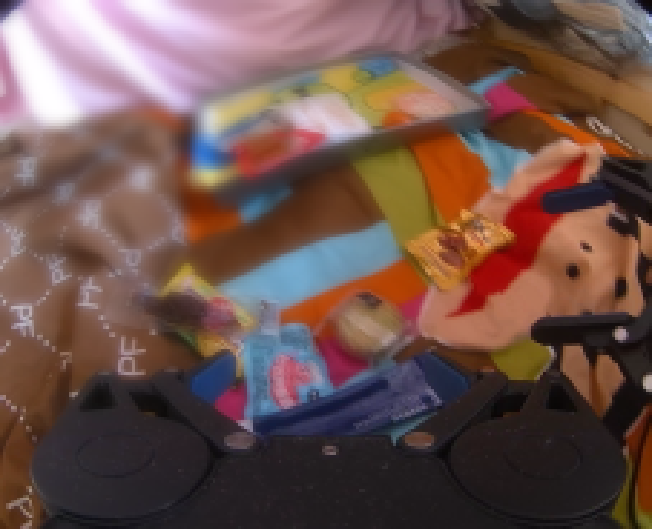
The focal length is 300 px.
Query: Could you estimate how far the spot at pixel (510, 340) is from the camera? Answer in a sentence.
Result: Along the camera's viewing axis, the spot at pixel (510, 340) is 19.5 cm out.
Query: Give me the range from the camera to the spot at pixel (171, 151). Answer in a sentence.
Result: By my estimate, the spot at pixel (171, 151) is 28.5 cm from the camera.
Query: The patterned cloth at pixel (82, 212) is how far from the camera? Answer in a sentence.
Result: Looking through the camera, the patterned cloth at pixel (82, 212) is about 21.1 cm away.
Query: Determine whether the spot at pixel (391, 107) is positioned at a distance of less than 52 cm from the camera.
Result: yes
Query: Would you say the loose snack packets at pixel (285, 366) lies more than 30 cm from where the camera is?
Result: no
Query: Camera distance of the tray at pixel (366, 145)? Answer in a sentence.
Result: Looking through the camera, the tray at pixel (366, 145) is about 28.8 cm away.
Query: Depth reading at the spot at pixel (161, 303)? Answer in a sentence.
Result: The depth at the spot at pixel (161, 303) is 21.7 cm.
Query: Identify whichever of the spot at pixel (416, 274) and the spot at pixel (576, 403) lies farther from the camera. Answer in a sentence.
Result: Looking at the spot at pixel (416, 274) and the spot at pixel (576, 403), the one further back is the spot at pixel (416, 274).
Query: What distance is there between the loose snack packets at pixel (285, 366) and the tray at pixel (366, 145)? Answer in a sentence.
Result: The Euclidean distance from the loose snack packets at pixel (285, 366) to the tray at pixel (366, 145) measures 22.6 cm.
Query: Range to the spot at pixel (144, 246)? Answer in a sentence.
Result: The estimated depth of the spot at pixel (144, 246) from the camera is 23.9 cm.
